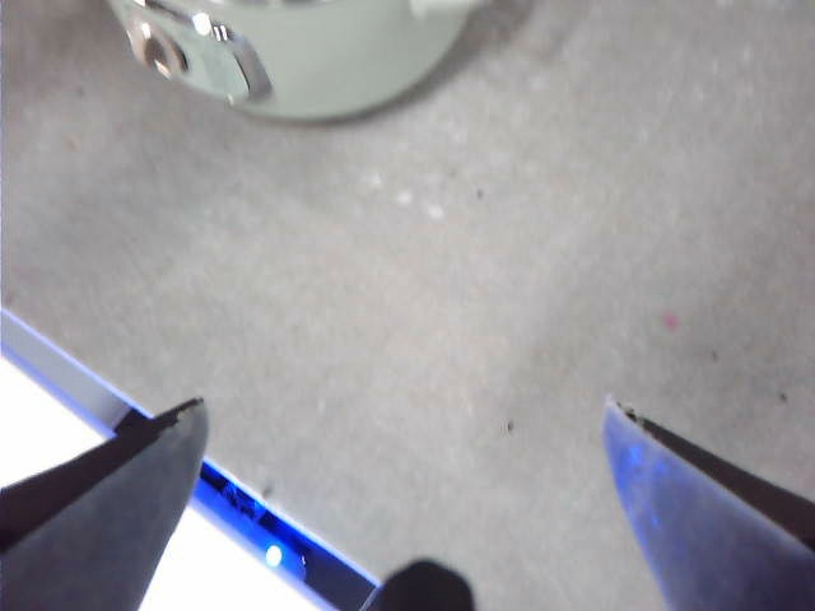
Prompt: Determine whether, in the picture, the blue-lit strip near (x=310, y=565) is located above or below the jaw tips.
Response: below

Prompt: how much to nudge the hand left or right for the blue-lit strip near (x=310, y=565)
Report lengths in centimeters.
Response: left: 1.1 cm

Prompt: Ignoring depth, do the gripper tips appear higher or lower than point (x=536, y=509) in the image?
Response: higher

